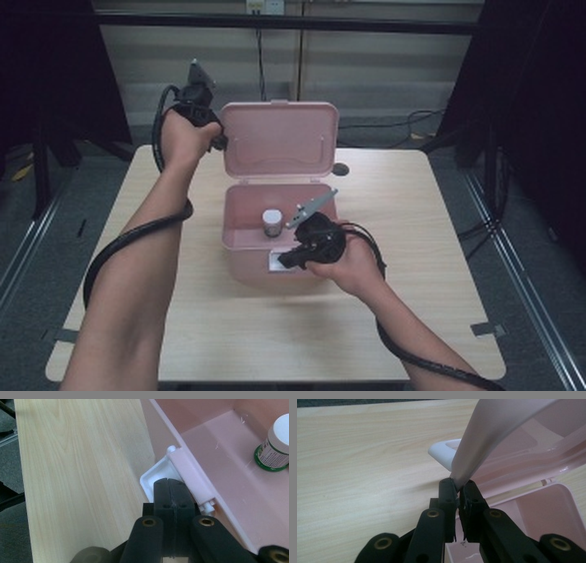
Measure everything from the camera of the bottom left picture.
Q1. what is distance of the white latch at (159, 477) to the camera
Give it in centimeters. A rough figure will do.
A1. 10 centimeters

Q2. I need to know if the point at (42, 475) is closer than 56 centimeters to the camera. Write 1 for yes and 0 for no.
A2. 1

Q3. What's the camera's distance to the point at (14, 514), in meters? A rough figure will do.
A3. 0.33 meters

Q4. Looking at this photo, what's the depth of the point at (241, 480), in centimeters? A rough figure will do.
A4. 20 centimeters

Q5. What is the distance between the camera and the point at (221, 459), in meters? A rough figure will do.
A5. 0.22 meters

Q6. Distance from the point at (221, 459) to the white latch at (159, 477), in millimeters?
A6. 150 millimeters

